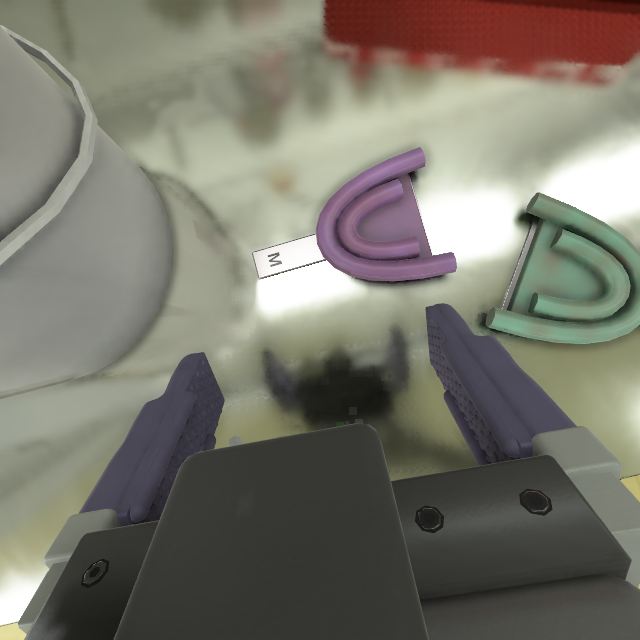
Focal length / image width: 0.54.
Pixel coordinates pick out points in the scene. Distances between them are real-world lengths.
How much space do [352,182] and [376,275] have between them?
0.056 m

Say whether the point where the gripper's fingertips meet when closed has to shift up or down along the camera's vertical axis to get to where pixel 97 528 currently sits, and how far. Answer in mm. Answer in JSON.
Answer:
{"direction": "down", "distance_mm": 33}

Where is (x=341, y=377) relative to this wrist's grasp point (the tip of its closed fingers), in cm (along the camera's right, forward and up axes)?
(1.3, 6.0, -1.9)

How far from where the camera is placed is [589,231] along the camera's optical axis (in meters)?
0.196

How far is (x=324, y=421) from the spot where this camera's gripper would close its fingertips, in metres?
0.075

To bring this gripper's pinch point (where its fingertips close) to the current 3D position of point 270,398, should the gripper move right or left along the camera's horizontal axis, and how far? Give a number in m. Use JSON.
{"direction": "left", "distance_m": 0.030}

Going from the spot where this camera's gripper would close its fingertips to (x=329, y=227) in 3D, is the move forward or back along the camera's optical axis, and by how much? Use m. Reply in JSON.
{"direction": "forward", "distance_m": 0.049}

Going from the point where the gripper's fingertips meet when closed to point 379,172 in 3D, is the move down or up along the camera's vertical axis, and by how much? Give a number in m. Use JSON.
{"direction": "up", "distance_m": 0.100}

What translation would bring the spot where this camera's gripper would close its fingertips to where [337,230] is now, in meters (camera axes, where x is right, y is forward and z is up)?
(0.011, 0.052, 0.068)

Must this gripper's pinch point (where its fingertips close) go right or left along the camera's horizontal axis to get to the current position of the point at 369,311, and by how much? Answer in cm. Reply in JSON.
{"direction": "right", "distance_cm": 3.1}

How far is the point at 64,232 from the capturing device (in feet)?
0.440

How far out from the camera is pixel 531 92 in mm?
217

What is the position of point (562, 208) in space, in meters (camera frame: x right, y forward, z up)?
(0.133, 0.196, 0.061)

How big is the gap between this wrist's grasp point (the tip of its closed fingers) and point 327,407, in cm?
7.1

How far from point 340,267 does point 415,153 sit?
0.254 ft

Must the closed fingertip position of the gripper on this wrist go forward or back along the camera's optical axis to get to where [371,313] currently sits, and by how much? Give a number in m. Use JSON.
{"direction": "forward", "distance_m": 0.061}

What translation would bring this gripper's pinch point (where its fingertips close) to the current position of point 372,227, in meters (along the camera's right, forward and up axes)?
(0.031, 0.054, 0.071)

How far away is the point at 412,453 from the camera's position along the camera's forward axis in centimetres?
21.2

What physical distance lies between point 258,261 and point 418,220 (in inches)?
3.90

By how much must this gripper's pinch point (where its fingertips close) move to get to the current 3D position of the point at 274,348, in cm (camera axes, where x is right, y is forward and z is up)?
(-2.8, 6.4, -0.2)
